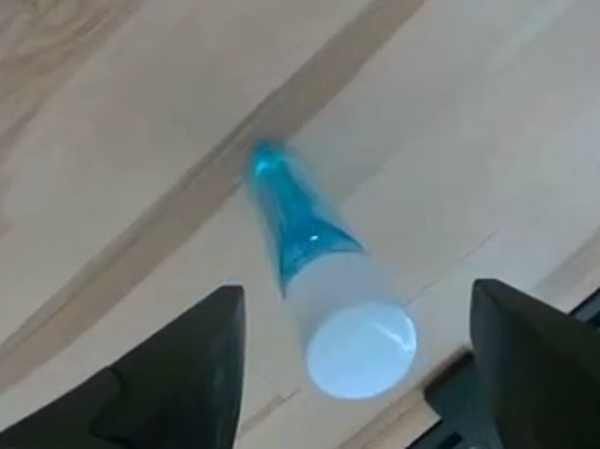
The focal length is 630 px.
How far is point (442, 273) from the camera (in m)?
0.22
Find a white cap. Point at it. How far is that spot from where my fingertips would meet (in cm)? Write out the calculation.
Where the fingertips would meet: at (364, 291), depth ≈ 11.0 cm
White cap: at (322, 302), depth ≈ 12.1 cm
Ahead = object depth - fingertip depth = 12.1 - 11.0 = 1.1 cm
Right of the fingertips ≈ -0.7 cm
Down from the fingertips ≈ 0.4 cm
Total distance = sqrt(ahead^2 + right^2 + down^2) = sqrt(1.1^2 + (-0.7)^2 + 0.4^2) = 1.4 cm
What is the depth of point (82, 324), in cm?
20.3
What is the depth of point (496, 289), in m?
0.10
